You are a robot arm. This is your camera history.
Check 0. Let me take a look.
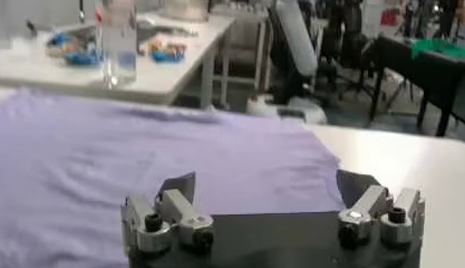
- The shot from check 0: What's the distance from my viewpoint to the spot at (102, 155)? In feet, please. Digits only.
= 1.7
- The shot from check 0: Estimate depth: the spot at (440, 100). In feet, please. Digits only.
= 7.0
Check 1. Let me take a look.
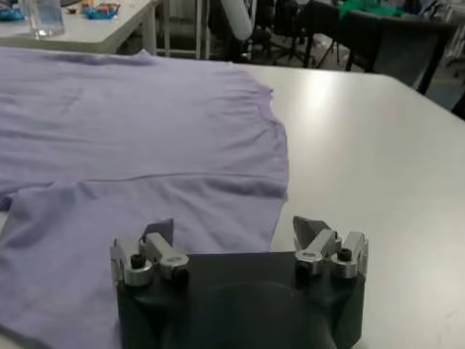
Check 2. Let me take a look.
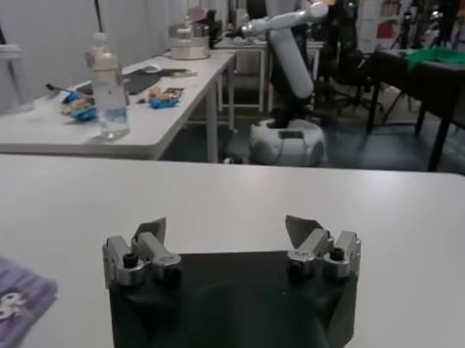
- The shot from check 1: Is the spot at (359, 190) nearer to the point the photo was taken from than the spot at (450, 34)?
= yes
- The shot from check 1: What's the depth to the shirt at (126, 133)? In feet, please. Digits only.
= 1.1
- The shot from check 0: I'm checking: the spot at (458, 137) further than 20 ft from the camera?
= no
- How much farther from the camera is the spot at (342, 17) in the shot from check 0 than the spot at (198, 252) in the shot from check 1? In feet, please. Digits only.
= 11.7
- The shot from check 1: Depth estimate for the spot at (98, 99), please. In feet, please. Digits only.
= 1.4
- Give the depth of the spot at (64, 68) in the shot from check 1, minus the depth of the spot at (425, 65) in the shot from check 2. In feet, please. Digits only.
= -4.9
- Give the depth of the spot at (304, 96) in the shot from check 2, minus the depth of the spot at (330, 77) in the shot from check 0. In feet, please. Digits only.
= -5.3
